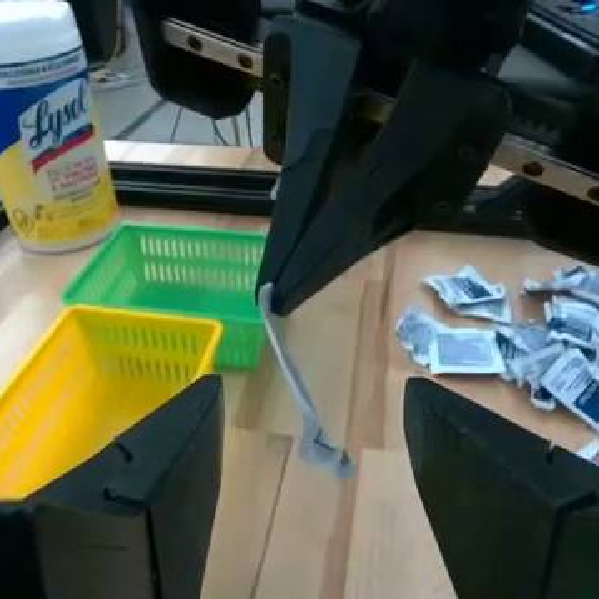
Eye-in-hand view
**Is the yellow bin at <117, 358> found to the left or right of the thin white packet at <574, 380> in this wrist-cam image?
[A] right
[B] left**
[B]

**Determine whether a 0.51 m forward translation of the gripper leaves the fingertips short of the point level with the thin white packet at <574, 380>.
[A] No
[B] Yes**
[A]

